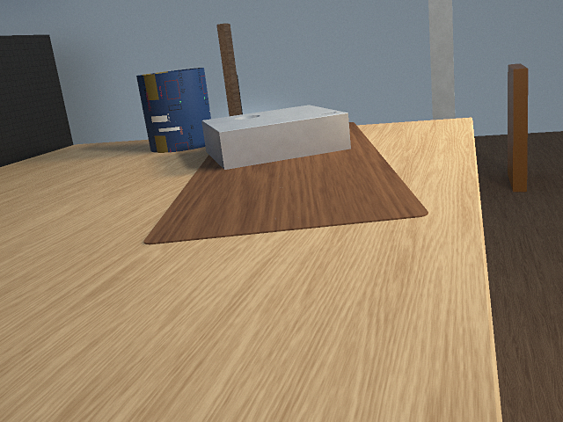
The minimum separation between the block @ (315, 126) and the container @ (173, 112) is 2 inches.
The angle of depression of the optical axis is 16°.
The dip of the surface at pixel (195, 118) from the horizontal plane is 89°.
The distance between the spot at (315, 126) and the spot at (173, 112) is 11 inches.
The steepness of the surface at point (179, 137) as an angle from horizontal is 89°.
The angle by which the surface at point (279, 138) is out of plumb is 0°.
